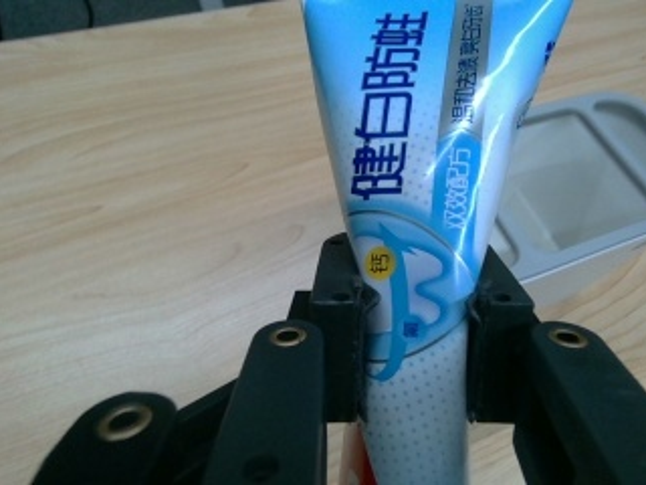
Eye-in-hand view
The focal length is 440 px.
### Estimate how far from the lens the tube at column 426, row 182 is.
3.1 inches

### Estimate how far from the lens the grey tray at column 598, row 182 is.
8.1 inches

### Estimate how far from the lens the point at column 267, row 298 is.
10.7 inches

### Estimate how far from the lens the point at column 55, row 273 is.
10.7 inches

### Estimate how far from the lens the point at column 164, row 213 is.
11.6 inches

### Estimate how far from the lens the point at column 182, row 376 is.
9.7 inches

